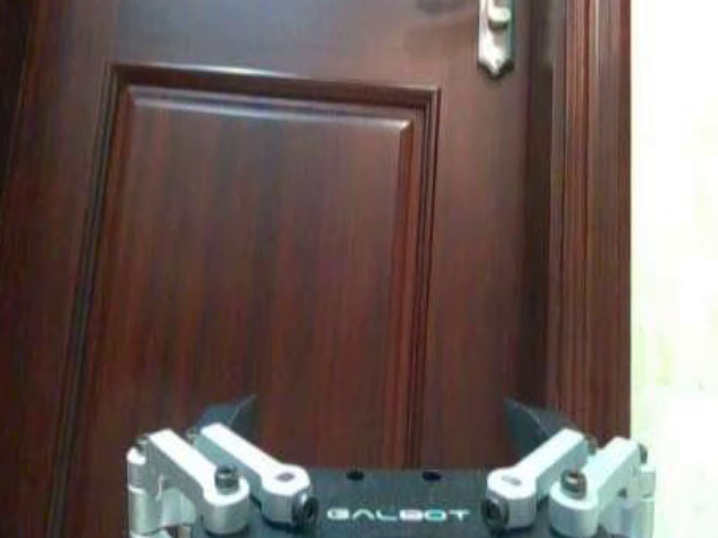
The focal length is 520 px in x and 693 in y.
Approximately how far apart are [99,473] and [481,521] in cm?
60.9

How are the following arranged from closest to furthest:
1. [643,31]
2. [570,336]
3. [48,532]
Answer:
[570,336] → [643,31] → [48,532]

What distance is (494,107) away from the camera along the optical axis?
0.645m

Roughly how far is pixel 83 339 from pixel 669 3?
2.424 feet

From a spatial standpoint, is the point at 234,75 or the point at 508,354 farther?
the point at 234,75

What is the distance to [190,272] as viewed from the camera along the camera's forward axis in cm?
63.8

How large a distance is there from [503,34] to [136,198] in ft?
1.613

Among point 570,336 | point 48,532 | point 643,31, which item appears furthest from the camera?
point 48,532

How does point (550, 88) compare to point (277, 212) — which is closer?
point (550, 88)

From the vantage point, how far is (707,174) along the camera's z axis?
53.4 cm

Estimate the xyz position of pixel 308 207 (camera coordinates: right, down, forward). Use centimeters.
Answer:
(-6.3, -5.8, 64.2)

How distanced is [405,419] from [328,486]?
0.486 meters

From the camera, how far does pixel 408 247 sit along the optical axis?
0.632 m

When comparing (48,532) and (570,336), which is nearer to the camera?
(570,336)

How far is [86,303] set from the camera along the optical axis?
636 mm

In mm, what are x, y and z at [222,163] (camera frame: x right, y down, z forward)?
(-174, -102, 651)

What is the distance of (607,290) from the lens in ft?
1.656

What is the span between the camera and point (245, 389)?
62.2 centimetres

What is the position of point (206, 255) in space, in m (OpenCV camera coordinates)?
(-0.190, -0.013, 0.640)

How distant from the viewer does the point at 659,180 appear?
0.534m

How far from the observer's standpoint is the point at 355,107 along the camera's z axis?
652mm

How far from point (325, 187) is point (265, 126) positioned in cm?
9.9

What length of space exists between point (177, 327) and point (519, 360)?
411 mm
